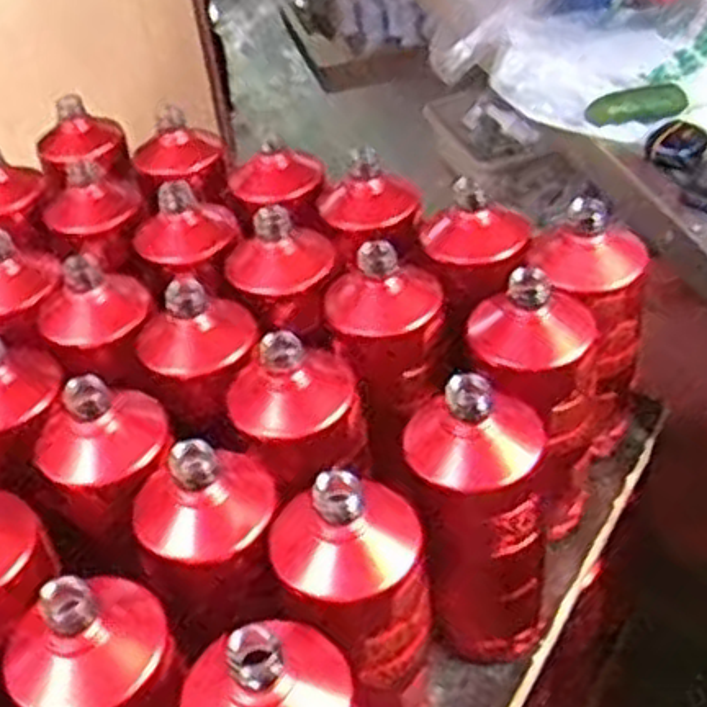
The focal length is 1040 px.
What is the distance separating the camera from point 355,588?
0.544m

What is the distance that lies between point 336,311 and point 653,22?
547mm

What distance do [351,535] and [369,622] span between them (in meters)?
0.048

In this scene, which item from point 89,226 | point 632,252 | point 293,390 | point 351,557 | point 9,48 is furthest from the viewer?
point 9,48

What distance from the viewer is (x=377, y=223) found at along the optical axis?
0.805 m

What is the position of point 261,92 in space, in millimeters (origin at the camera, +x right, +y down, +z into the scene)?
(-228, -643, 2545)

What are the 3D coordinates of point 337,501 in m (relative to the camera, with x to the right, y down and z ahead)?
(-0.008, 0.077, 0.551)

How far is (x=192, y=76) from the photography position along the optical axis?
216.4 centimetres

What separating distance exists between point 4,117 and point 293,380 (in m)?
1.763

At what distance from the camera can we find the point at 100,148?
954 millimetres

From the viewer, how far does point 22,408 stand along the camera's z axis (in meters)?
0.690

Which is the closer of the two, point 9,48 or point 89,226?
point 89,226

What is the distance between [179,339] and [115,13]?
5.173 ft

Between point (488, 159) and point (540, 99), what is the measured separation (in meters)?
1.129

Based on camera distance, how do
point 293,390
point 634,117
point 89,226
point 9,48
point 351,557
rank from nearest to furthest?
1. point 351,557
2. point 293,390
3. point 89,226
4. point 634,117
5. point 9,48

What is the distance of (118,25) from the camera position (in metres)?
2.094

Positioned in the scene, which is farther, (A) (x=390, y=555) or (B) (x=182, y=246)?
(B) (x=182, y=246)

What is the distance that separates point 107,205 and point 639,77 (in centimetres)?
52.7

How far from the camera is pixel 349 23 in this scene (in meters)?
2.781

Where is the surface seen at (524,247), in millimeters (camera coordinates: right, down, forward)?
(120, -74, 733)

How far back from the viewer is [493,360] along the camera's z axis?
666 millimetres

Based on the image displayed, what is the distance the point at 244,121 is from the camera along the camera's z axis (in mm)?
2539

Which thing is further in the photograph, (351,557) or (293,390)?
(293,390)
